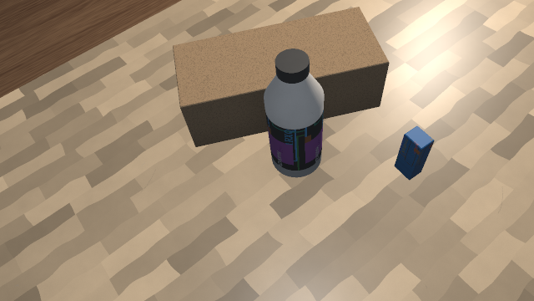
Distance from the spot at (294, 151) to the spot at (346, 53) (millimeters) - 131 mm
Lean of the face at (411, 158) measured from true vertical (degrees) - 0 degrees
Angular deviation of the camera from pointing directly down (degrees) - 34 degrees
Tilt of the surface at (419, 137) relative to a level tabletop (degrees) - 0 degrees
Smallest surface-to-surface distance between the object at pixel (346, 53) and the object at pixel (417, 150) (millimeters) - 79 mm
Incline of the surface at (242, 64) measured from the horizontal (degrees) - 0 degrees
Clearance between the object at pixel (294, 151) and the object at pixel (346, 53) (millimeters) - 14 mm
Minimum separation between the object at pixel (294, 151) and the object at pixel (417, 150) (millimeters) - 81 mm
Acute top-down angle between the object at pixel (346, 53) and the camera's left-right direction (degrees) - 12 degrees
